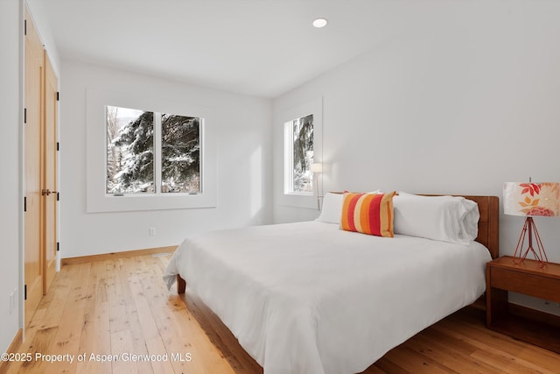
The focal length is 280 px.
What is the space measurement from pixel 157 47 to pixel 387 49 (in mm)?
2689

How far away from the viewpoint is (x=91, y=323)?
2102 mm

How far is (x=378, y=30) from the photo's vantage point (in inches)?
117

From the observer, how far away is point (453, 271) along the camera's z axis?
1.90 m

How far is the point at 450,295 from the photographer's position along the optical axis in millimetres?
1843

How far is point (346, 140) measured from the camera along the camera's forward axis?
3.76 m

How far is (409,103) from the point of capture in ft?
9.86

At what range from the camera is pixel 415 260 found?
177 centimetres

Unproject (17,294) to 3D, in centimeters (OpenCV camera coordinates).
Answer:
(-166, 68, 177)

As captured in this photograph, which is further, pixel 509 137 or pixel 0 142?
pixel 509 137

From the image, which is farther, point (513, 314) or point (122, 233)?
point (122, 233)

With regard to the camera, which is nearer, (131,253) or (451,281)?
(451,281)

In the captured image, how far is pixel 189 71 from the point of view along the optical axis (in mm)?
4031

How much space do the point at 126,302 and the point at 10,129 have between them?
1594mm

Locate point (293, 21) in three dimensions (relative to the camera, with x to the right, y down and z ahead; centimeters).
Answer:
(14, -166, 282)

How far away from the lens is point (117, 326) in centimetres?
206

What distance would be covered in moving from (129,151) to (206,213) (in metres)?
1.48

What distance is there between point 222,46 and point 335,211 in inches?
93.2

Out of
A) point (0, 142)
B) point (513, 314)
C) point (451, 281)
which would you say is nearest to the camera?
point (0, 142)

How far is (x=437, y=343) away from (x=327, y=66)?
11.1 ft

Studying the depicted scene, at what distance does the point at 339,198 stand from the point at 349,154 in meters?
0.71

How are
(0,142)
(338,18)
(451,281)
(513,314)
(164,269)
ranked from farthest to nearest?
(164,269) > (338,18) > (513,314) > (451,281) > (0,142)

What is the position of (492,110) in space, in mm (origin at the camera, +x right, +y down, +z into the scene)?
(1785, -640, 2357)
